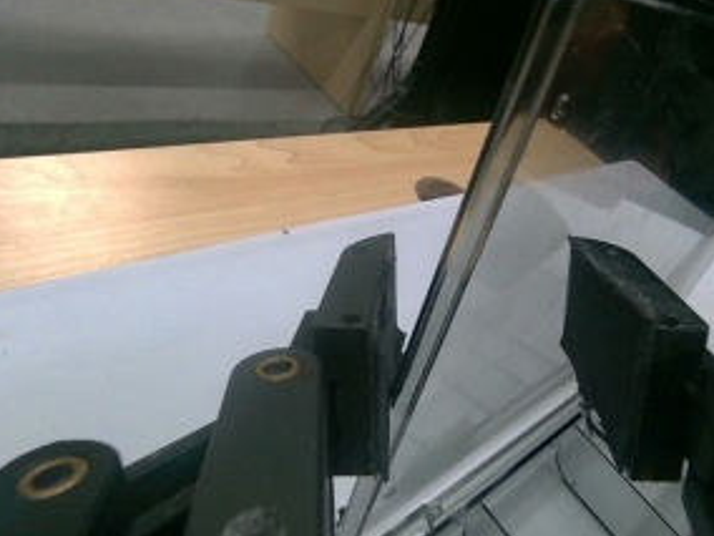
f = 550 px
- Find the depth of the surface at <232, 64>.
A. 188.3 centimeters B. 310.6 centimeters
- A
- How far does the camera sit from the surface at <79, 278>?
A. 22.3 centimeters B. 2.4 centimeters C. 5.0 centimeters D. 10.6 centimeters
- A
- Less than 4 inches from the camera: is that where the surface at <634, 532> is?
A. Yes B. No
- B
